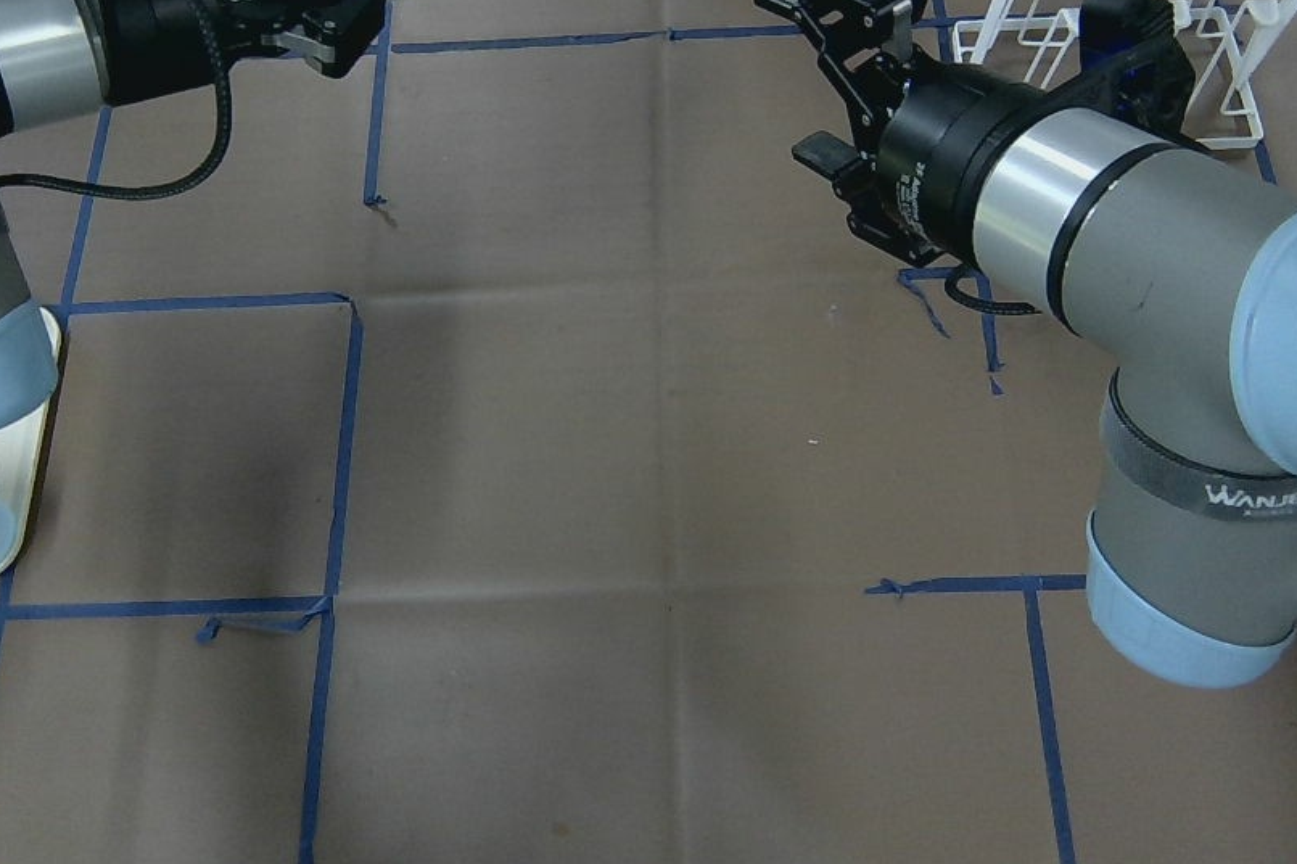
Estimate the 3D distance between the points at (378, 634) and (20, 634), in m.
0.260
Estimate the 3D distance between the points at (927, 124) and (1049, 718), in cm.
48.0
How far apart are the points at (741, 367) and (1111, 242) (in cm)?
49.3
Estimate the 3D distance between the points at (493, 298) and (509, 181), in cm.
10.9
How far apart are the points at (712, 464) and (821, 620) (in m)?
0.133
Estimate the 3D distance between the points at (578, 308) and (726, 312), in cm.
11.6
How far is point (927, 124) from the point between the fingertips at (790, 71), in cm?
14.1
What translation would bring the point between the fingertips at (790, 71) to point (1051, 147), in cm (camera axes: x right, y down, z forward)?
7.1, 6.2, -17.0
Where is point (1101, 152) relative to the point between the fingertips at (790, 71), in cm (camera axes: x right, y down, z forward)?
8.4, 6.6, -18.3
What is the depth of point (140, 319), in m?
0.900
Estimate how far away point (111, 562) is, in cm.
81.6
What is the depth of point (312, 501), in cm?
82.9
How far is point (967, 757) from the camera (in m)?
0.736
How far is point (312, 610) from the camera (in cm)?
79.6
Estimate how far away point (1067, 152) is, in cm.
39.9
